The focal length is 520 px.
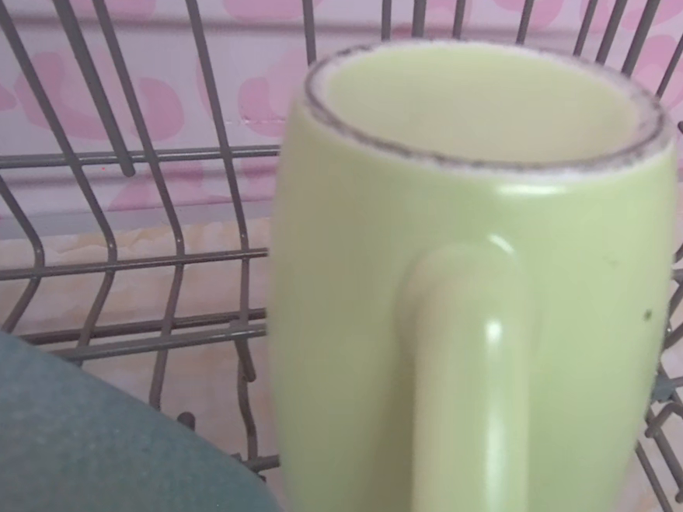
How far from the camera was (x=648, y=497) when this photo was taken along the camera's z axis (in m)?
0.211

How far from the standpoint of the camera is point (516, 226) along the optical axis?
5.9 cm

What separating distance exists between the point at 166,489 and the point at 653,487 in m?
0.215

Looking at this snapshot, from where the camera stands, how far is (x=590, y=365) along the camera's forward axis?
0.210 ft

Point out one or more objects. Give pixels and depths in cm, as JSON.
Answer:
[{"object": "light-green mug", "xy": [346, 304], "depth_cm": 6.9}]

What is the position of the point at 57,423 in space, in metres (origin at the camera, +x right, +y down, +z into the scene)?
(-0.045, 0.026, 0.094)

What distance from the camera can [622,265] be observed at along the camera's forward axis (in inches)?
2.44

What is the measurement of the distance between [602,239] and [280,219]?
45mm

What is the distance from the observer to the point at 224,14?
11.94 inches

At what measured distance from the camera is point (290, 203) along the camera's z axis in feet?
0.250

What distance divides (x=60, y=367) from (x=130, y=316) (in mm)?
176

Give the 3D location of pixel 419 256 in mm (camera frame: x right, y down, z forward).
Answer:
(10, 0, 62)

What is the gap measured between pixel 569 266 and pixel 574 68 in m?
0.043

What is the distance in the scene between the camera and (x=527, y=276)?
0.198 feet

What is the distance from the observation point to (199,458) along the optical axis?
13.3 centimetres
